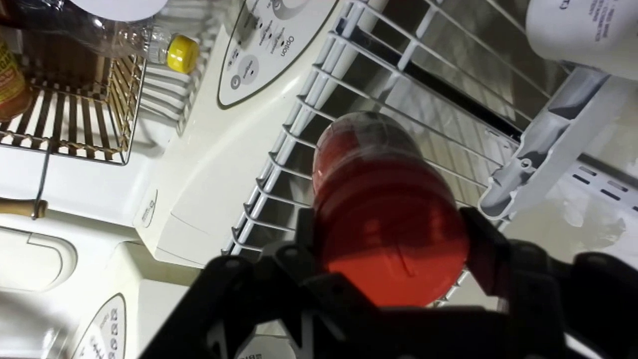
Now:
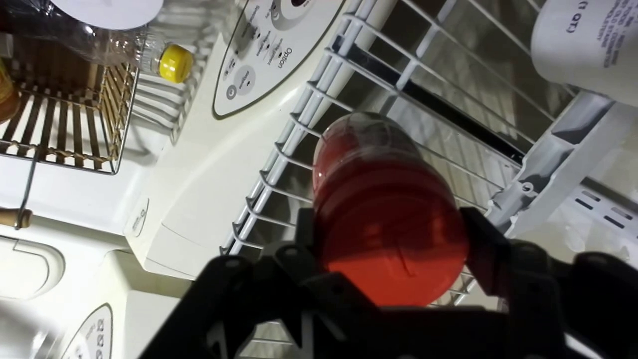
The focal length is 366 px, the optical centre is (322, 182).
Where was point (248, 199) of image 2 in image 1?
[258, 181]
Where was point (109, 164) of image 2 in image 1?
[119, 155]
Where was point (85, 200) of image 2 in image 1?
[96, 192]
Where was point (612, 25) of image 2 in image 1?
[603, 0]
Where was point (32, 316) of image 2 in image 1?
[47, 307]
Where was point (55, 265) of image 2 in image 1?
[68, 257]
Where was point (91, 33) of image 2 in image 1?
[101, 26]
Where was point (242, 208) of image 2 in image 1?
[253, 189]
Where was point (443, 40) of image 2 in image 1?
[442, 22]
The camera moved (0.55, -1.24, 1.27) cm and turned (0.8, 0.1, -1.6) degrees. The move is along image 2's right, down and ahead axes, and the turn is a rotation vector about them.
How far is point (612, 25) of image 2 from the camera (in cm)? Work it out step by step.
Match in image 1: (603, 0)
Lens distortion: small
Corrected for the turn = (603, 0) rotated by (-0.8, -0.1, 1.6) degrees = (605, 14)
Shift in y = 14 − 25 = -11 px
Pixels from centre = 14 − 182 = -168 px
Depth = (focal length × move down − pixels from centre × move ahead) ÷ shift = (366 × (-1.24) − (-168) × 1.27) ÷ (-11) = (-453.84 − (-213.36)) ÷ (-11) = -240.48 ÷ (-11) = 21.9 cm
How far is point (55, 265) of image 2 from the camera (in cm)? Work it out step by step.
Match in image 1: (68, 257)
Lens distortion: small
Corrected for the turn = (68, 257) rotated by (-0.8, -0.1, 1.6) degrees = (64, 255)
Shift in y = 255 − 265 = -10 px
Pixels from centre = 255 − 182 = 73 px
Depth = (focal length × move down − pixels from centre × move ahead) ÷ shift = (366 × (-1.24) − 73 × 1.27) ÷ (-10) = (-453.84 − 92.71) ÷ (-10) = -546.55 ÷ (-10) = 54.7 cm
